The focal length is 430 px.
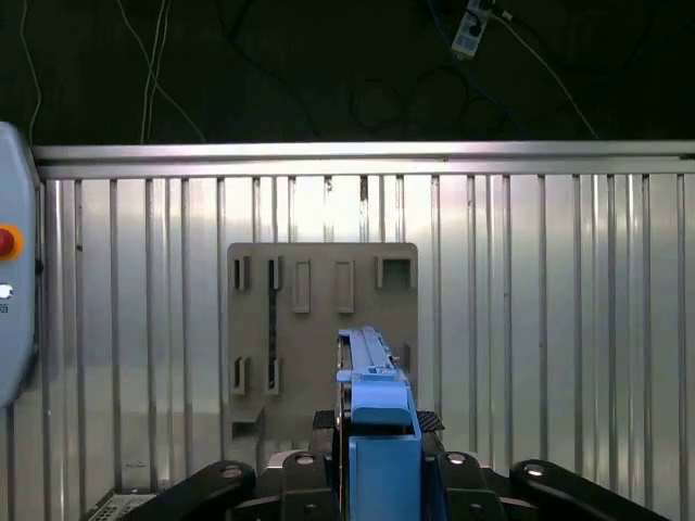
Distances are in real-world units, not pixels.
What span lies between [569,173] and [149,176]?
18.59 inches

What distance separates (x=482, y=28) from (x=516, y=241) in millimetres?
1104

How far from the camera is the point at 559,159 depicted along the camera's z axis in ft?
1.59

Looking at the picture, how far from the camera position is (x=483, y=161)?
48.6 cm

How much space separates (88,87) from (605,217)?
57.57 inches

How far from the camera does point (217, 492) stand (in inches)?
3.96

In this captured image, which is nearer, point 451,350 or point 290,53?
point 451,350

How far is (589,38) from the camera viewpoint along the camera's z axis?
1327mm

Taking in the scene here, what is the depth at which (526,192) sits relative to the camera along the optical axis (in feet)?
1.59

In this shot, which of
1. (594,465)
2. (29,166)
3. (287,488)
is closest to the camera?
(287,488)

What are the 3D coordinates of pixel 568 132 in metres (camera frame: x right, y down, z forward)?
(0.696, -0.413, 1.332)

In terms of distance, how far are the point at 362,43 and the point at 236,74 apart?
0.40 metres

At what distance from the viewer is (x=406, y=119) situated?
1.32m

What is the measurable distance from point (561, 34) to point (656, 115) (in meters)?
0.39

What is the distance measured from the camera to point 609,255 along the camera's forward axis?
1.590ft

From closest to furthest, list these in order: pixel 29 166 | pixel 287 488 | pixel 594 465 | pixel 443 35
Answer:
pixel 287 488 < pixel 29 166 < pixel 594 465 < pixel 443 35

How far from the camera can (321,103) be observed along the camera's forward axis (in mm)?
1321

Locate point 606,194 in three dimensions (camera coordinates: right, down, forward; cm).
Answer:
(29.7, -8.0, 48.5)

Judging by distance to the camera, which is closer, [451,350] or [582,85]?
[451,350]

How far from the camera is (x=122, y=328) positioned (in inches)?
18.87

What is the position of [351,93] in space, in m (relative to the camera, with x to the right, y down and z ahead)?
(0.020, -0.526, 1.319)

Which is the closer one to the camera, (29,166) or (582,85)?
(29,166)

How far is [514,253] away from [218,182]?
342 mm
